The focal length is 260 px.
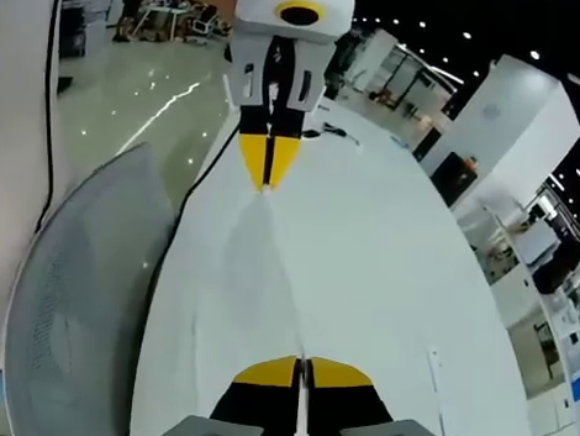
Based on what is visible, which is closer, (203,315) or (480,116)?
(203,315)

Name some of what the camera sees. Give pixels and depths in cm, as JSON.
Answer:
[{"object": "table", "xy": [386, 285], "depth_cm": 57.9}]

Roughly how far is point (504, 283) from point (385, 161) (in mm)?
1724

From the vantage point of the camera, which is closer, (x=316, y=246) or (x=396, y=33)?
(x=316, y=246)

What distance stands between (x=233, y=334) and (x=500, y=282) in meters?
2.43

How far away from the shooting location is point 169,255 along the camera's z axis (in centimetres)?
39.8

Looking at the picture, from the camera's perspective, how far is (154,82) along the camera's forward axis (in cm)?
305.9

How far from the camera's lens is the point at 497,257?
9.605 feet

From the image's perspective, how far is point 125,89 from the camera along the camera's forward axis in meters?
2.64

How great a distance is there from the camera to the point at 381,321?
1.624 ft

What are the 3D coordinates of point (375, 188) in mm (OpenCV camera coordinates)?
(315, -112, 925)

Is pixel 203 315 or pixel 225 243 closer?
pixel 203 315

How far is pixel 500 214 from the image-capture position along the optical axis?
2.01 metres

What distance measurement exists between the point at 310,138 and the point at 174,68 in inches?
160.32

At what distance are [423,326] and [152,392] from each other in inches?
22.98

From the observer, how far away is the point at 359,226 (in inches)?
27.49

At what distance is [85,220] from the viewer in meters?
0.25

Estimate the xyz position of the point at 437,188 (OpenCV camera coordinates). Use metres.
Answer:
(1.575, -0.338, 2.479)
